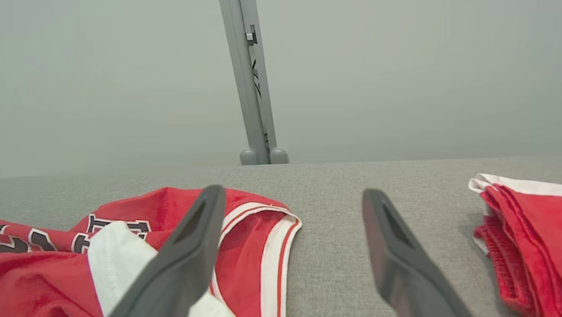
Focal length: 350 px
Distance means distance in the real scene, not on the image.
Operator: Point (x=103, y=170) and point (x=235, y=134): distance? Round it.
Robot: Looks like 37 centimeters.
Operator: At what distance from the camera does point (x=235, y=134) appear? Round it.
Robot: That's 77 centimeters.
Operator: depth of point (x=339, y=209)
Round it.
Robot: It's about 35 centimeters away.
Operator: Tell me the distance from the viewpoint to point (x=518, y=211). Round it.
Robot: Around 24 centimeters.
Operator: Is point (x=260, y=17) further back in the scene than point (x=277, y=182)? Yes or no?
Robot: yes
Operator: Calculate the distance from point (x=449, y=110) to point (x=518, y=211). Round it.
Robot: 46 centimeters or so.
